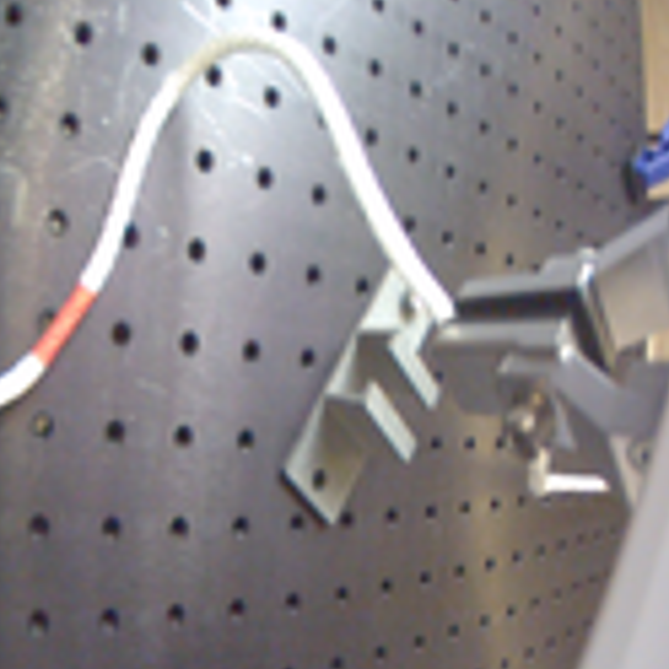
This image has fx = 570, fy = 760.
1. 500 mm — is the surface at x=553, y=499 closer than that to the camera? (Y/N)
Y
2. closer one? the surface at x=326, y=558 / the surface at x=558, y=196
the surface at x=326, y=558
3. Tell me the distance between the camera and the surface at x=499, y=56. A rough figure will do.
288 mm
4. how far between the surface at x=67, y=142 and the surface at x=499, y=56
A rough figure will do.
225 mm
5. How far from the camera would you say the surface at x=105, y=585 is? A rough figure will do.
173 mm
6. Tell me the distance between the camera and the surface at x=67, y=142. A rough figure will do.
164 mm
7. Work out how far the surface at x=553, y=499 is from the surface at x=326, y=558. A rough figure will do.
164 mm
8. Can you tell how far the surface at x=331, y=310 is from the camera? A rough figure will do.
225 mm
